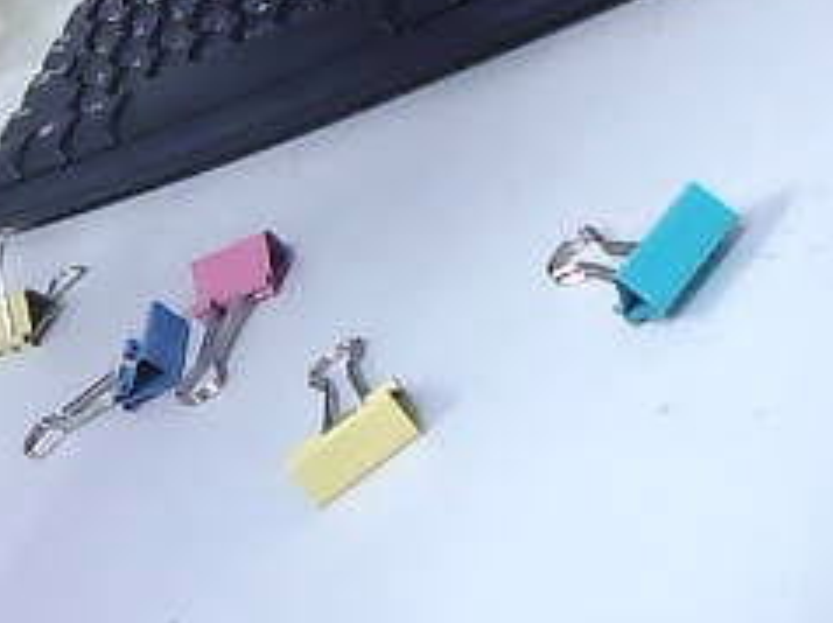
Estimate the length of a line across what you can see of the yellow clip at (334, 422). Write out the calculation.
Actual size ≈ 2.7 cm
Endpoints: (287, 459), (390, 381)
Size in pixels = √((390 - 287)² + (459 - 381)²) = 129 px
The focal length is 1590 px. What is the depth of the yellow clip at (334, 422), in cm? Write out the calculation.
Distance from the camera = focal length · actual size / size in pixels = 1590 · 2.7 / 129 = 33.3 cm
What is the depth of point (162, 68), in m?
0.514
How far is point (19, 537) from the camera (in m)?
0.376
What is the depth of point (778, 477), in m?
0.252
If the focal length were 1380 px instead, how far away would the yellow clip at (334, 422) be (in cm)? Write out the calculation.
Distance from the camera = focal length · actual size / size in pixels = 1380 · 2.7 / 129 = 28.9 cm
